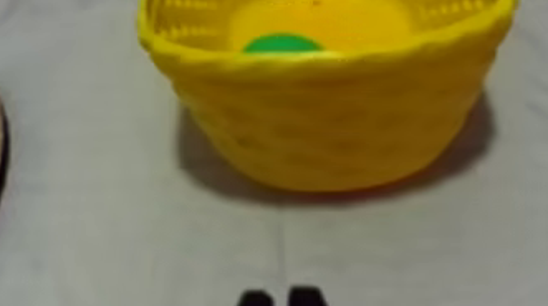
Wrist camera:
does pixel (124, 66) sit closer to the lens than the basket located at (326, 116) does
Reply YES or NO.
NO
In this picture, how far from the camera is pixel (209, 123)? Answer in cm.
30.5 cm or so.
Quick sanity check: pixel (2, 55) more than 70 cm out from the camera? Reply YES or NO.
NO
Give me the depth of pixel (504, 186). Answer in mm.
It's roughly 328 mm from the lens.
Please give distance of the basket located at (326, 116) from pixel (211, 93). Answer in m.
About 0.051 m.
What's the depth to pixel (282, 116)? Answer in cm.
The camera is 27.8 cm from pixel (282, 116).
